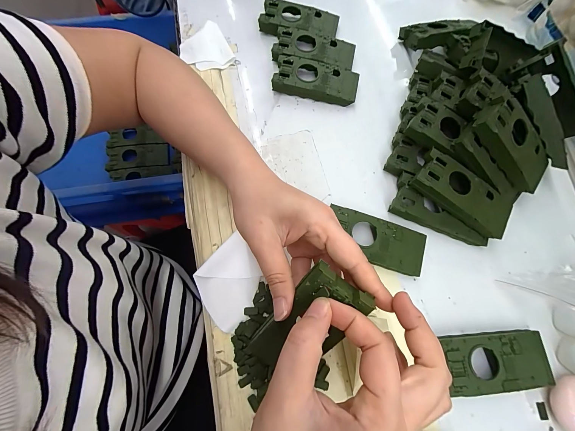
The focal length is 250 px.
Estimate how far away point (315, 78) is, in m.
0.312
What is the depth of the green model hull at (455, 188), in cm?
26.1
